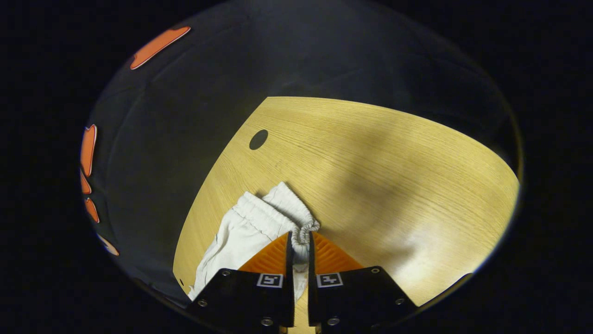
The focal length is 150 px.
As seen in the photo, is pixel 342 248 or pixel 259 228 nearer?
pixel 342 248

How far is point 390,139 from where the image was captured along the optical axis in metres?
0.16

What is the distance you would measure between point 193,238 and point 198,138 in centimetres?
33.7

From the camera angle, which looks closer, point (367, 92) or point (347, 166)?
point (347, 166)

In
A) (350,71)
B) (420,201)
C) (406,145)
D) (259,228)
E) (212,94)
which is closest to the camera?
(420,201)

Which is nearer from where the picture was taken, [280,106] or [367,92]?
[280,106]

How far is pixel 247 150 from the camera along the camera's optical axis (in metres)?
0.34

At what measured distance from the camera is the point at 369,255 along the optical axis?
11.7 cm

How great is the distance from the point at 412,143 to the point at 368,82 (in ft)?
1.43

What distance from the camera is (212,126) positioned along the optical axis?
36.6cm

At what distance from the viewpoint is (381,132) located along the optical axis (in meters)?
0.17

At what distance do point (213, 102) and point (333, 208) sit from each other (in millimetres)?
418

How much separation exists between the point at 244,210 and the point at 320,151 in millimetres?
153

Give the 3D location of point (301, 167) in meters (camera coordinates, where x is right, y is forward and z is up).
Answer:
(0.006, 0.221, 0.005)

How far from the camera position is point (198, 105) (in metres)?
0.30

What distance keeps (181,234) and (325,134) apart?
2.041 feet

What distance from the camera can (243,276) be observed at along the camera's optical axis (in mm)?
60

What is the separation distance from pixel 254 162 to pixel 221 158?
18.0 centimetres

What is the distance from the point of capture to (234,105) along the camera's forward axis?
0.38m

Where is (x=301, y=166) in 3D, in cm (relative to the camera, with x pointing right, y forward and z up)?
(0.6, 22.3, 0.8)

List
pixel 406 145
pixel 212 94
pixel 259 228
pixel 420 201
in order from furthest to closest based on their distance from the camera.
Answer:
1. pixel 212 94
2. pixel 259 228
3. pixel 406 145
4. pixel 420 201

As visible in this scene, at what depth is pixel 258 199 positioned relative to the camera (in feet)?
0.68

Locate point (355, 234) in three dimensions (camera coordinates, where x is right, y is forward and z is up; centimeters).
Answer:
(6.2, 13.8, -7.8)
